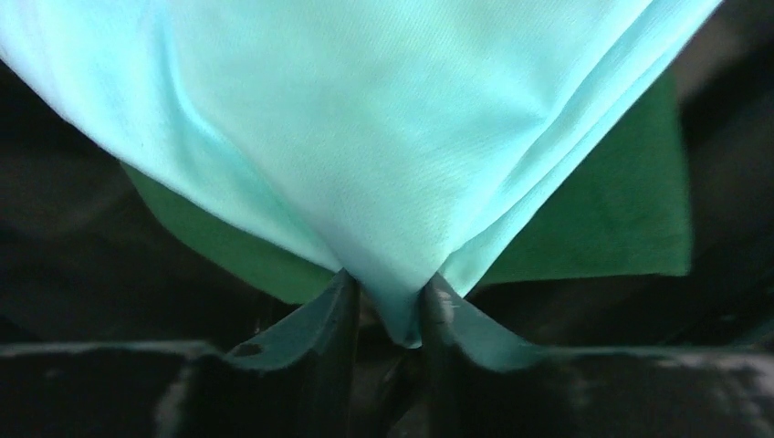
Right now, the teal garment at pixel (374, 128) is 5.5 cm from the gripper tips.
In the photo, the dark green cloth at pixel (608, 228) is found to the right of the gripper.
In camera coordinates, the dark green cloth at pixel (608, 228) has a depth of 11.7 cm.
